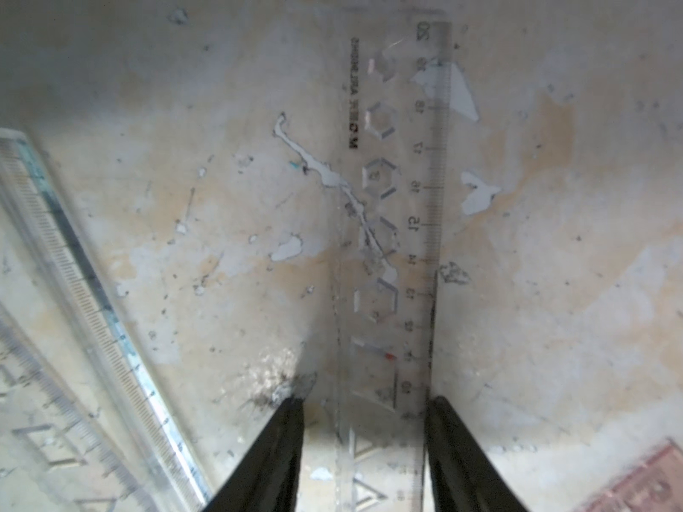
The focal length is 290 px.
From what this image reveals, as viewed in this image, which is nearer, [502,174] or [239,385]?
[502,174]

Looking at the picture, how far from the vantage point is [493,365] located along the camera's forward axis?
9.1cm

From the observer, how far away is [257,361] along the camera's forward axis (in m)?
0.098

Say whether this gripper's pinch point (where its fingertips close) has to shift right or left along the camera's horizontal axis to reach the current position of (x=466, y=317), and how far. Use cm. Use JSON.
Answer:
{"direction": "right", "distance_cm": 3.3}

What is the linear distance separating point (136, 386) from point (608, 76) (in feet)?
0.561

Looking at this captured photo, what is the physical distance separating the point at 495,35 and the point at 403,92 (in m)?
0.028

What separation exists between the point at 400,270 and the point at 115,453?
119mm

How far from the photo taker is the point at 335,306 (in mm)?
92

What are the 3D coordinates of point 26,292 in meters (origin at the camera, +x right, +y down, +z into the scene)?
(-0.102, 0.011, 0.101)

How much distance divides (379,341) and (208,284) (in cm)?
5.8

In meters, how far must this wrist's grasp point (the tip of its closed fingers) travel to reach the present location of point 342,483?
0.030

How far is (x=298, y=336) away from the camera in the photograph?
0.095m

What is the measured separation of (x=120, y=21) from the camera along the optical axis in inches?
3.22

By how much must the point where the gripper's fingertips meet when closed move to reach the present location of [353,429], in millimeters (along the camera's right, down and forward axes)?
(-3, 7, 4)

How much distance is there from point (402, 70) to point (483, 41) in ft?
0.074

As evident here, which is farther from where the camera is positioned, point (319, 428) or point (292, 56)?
point (319, 428)

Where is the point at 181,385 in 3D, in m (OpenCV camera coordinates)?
(-0.054, 0.041, 0.102)

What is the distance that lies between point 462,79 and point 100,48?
102 millimetres

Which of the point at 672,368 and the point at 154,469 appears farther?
the point at 154,469

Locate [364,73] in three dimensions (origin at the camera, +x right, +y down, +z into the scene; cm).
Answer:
(0.7, -4.7, 7.8)

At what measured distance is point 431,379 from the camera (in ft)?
0.308

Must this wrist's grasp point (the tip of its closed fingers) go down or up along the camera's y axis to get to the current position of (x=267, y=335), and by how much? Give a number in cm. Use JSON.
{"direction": "up", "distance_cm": 2.4}

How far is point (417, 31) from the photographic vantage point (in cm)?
7.5

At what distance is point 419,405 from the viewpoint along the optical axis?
0.096 metres

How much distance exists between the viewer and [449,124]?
0.259 ft
